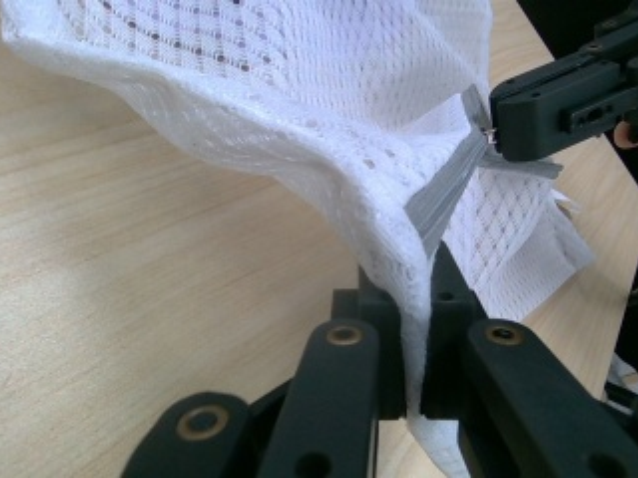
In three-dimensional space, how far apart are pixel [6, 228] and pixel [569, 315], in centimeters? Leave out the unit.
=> 28
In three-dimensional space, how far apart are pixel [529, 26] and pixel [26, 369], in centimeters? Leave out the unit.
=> 51
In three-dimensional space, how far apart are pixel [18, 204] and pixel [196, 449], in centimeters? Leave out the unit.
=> 10
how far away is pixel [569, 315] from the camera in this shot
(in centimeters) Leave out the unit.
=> 26
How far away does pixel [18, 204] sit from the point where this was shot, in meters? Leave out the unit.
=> 0.12
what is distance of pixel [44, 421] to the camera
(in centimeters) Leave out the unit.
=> 11
